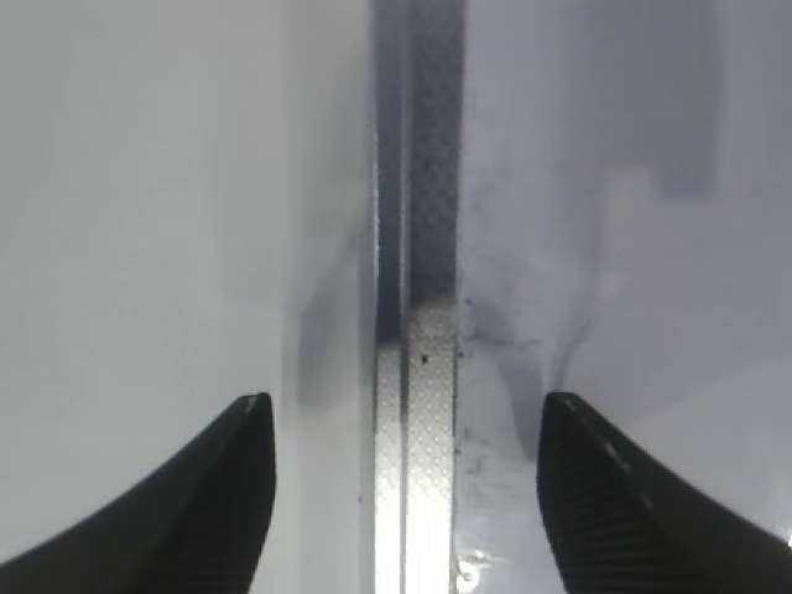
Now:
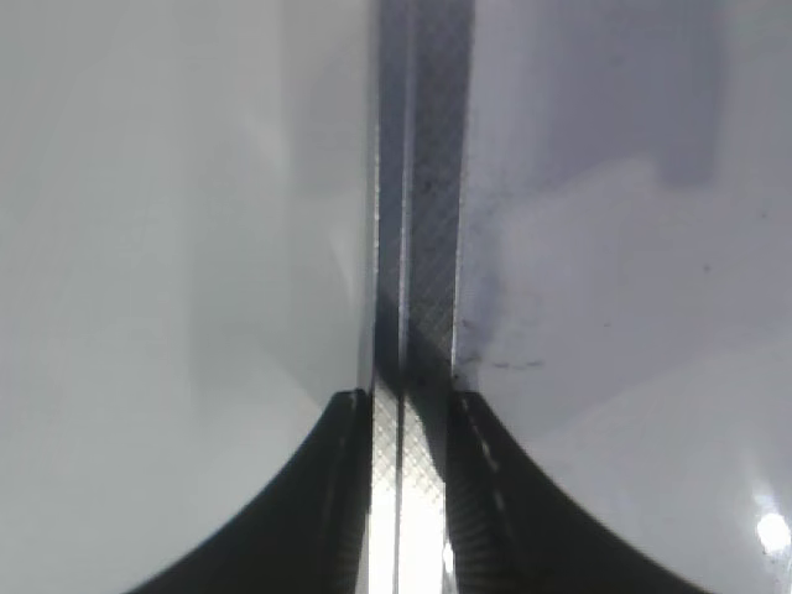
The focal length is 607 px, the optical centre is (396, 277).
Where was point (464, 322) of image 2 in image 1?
[466, 300]
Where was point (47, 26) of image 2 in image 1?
[99, 37]
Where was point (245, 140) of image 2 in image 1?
[268, 135]
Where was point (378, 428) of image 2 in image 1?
[381, 403]
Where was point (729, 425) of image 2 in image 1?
[718, 400]
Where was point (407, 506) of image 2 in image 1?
[415, 478]
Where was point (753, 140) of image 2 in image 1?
[724, 130]
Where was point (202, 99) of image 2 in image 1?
[230, 99]
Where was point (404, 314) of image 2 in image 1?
[405, 291]
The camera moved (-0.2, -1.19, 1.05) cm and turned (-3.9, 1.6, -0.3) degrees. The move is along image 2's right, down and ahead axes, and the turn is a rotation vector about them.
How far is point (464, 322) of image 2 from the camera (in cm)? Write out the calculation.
In image 1: (466, 300)
Lens distortion: small
Corrected for the turn = (466, 300) rotated by (3.9, -1.6, 0.3) degrees = (449, 259)
Parallax in y = 259 - 322 = -63 px
Pixels from centre = 259 - 277 = -18 px
Depth = (focal length * move down - pixels from centre * move ahead) / parallax = (607 * (-1.19) - (-18) * 1.05) / (-63) = (-722.33 - (-18.9)) / (-63) = -703.43 / (-63) = 11.2 cm
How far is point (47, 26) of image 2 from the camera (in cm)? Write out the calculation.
In image 1: (99, 37)
Lens distortion: small
Corrected for the turn = (99, 37) rotated by (3.9, -1.6, 0.3) degrees = (70, -18)
Parallax in y = -18 - 26 = -44 px
Pixels from centre = -18 - 277 = -295 px
Depth = (focal length * move down - pixels from centre * move ahead) / parallax = (607 * (-1.19) - (-295) * 1.05) / (-44) = (-722.33 - (-309.75)) / (-44) = -412.58 / (-44) = 9.4 cm
